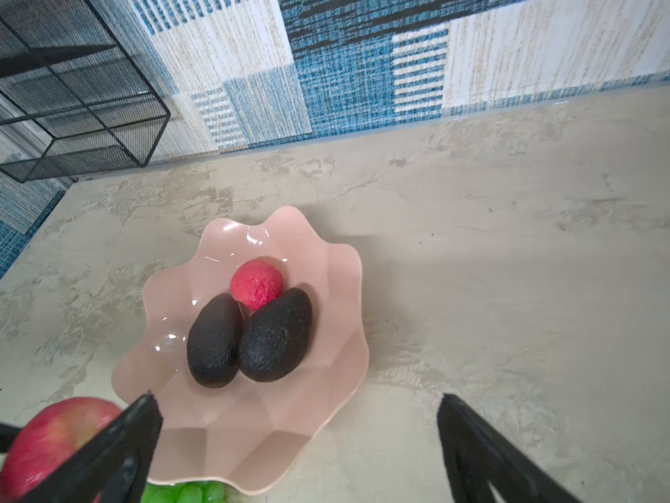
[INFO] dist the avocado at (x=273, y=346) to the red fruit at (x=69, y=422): 0.140m.
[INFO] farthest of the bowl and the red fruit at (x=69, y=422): The bowl.
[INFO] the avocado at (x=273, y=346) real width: 0.060m.
